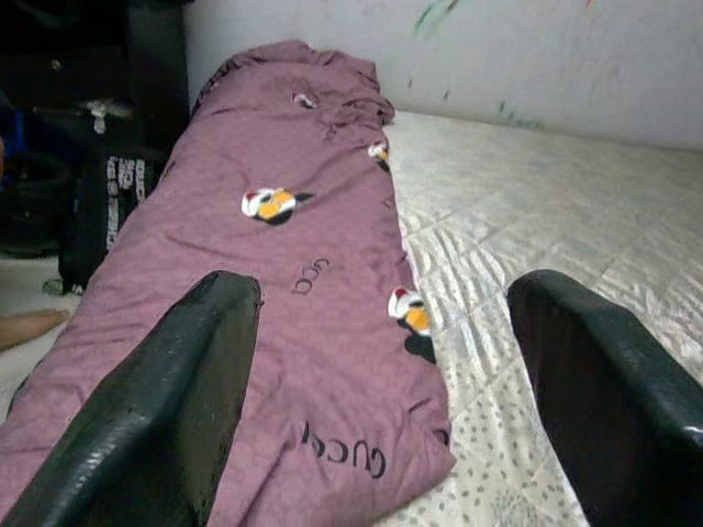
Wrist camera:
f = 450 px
dist pixel [259, 48] to the blanket at [275, 276]?
My estimate is 87.0 centimetres.
the blanket at [275, 276] or pixel [259, 48] nearer to camera
The blanket at [275, 276] is closer.
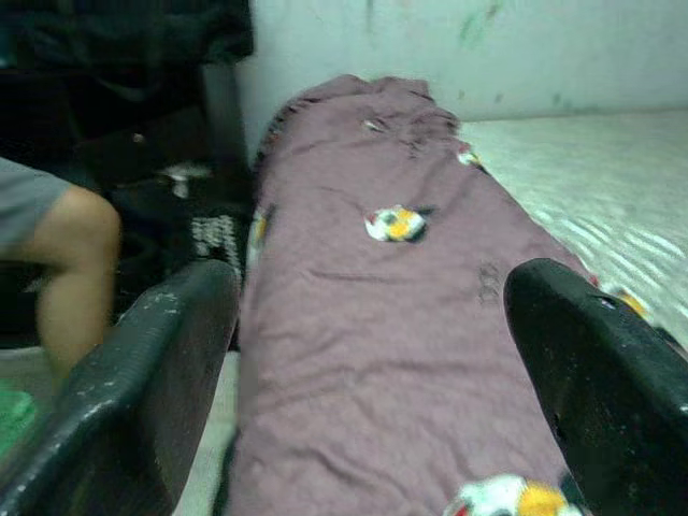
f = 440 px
dist pixel [396, 148] to the blanket at [375, 312]?
My estimate is 56.4 centimetres.
the blanket at [375, 312] or pixel [515, 405] nearer to camera
Pixel [515, 405] is closer.
